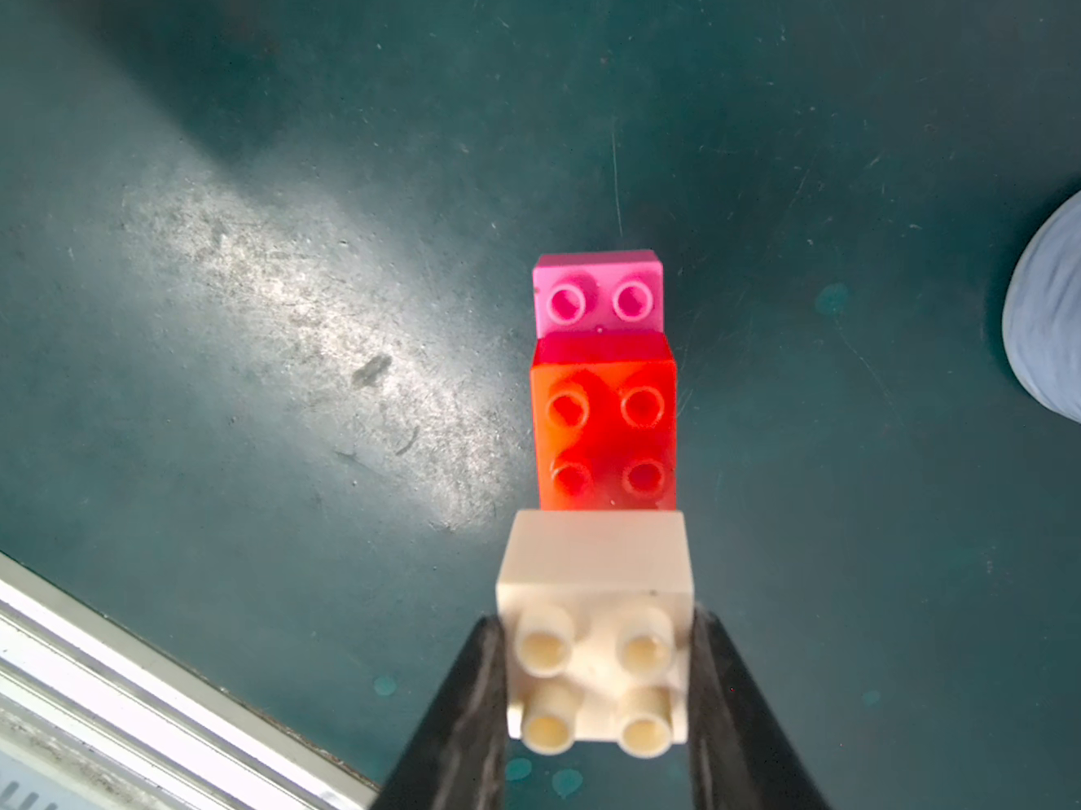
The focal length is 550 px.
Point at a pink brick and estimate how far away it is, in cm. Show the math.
Pixel: (595, 291)
Opposite edges: (534, 297), (662, 290)
Size in pixels = √((662 - 534)² + (297 - 290)²) = 128 px
Physical size ≈ 3.2 cm
Depth = focal length · physical size / size in pixels = 550 · 3.2 / 128 = 13.8 cm
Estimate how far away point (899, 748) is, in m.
0.306
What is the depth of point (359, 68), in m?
0.215
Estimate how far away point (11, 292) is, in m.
0.234
